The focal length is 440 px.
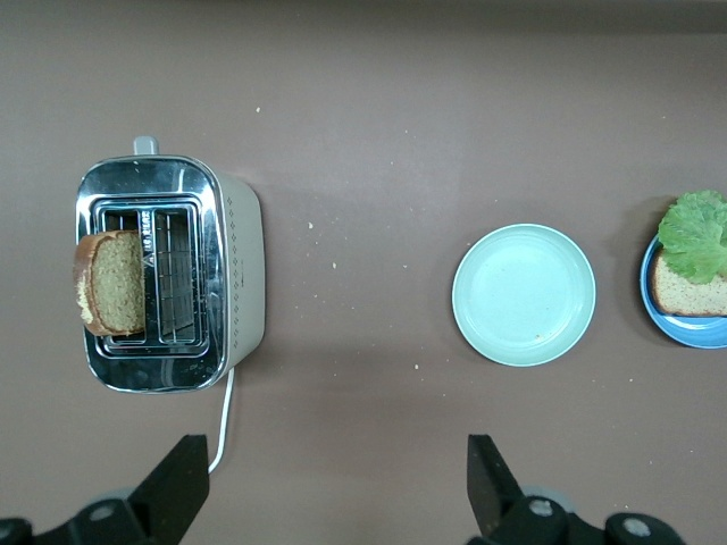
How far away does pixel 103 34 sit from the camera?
61.1 centimetres

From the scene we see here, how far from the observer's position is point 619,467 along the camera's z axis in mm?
646

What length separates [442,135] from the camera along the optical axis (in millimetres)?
615

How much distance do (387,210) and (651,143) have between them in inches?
15.00

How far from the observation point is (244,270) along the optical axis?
52.1cm

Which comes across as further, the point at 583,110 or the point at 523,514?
the point at 583,110

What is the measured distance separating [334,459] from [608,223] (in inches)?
20.61

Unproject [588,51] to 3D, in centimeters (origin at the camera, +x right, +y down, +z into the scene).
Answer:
(30.7, -31.3, 60.3)

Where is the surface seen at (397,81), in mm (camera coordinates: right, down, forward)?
(42, -273, 610)

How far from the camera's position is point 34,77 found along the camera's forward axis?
61.6cm

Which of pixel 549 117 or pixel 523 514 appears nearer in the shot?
pixel 523 514

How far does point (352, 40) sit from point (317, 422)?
1.797ft

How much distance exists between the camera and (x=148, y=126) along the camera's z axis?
2.032 ft

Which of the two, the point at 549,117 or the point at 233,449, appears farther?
the point at 233,449

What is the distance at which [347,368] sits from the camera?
64.1 centimetres

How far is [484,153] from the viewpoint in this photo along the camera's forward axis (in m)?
0.616

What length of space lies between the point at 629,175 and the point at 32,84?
33.58 inches
